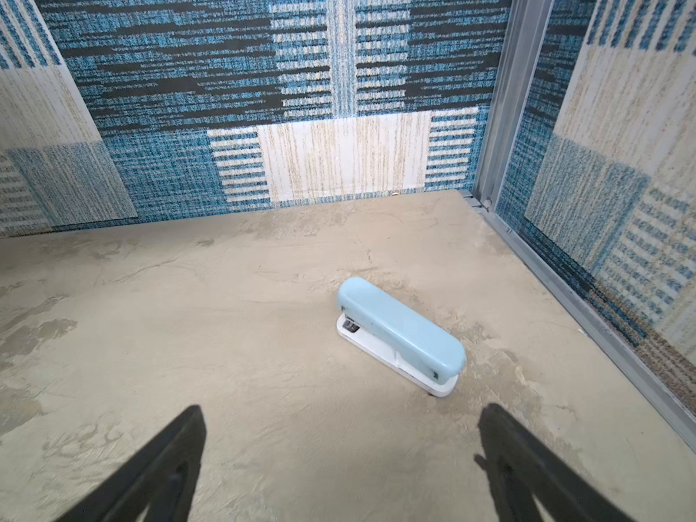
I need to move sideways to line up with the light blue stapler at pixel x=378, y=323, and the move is 25 millimeters right.
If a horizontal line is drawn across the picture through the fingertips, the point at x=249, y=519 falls below it.
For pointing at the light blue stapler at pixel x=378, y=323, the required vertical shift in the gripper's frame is down.
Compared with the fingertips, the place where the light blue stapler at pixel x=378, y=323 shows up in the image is higher.
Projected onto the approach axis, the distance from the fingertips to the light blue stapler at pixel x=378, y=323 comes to 113 millimeters.
